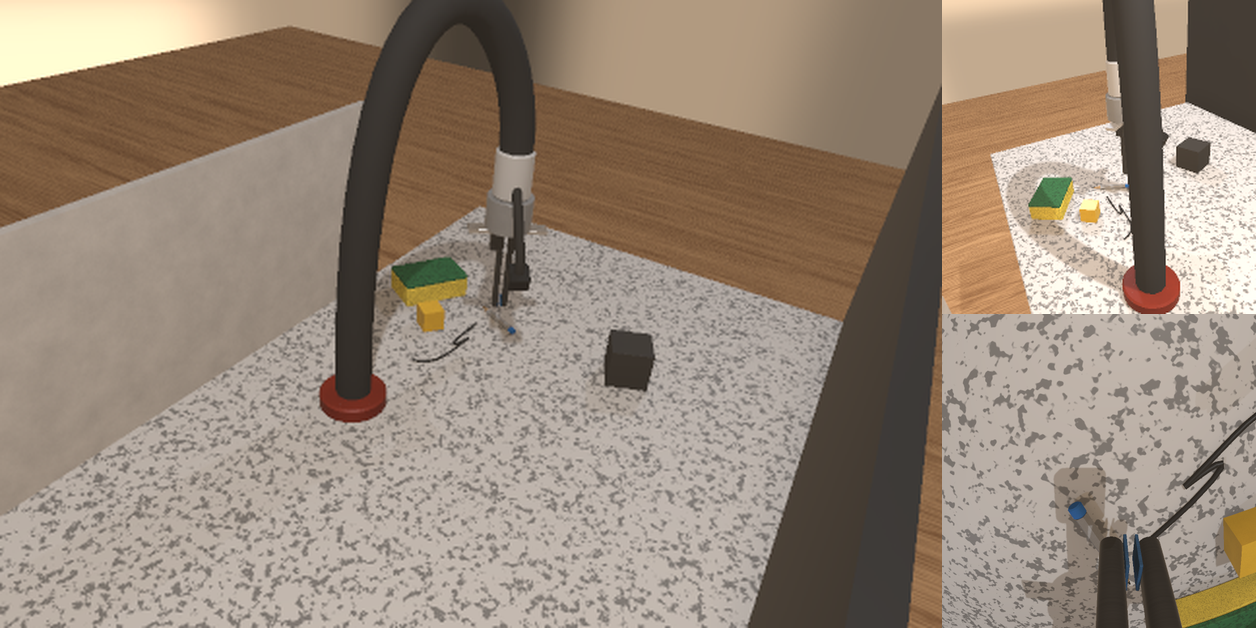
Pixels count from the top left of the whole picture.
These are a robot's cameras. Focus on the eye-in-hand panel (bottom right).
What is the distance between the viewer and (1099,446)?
14.6 centimetres

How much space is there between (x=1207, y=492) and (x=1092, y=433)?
87 millimetres

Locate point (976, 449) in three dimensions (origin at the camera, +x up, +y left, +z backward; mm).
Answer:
(15, 82, -149)

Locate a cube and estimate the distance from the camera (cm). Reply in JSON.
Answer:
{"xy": [1252, 540], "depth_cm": 13.1}

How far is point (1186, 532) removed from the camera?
168 mm

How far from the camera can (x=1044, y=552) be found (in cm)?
17.9

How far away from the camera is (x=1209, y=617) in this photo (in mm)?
164

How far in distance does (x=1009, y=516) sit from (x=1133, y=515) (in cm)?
8.9

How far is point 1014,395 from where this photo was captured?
0.135 meters

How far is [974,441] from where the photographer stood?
14.7cm

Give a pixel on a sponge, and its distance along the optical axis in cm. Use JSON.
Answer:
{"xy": [1228, 605], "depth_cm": 16.5}

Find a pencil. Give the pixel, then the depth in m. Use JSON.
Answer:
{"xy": [1086, 524], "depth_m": 0.156}

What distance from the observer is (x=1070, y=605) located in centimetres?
20.5

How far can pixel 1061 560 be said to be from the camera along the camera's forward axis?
0.182 meters

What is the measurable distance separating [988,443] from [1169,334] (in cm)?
13.0

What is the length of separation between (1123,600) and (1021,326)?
14.3cm

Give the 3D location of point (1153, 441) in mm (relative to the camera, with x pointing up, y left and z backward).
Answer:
(18, -33, -143)
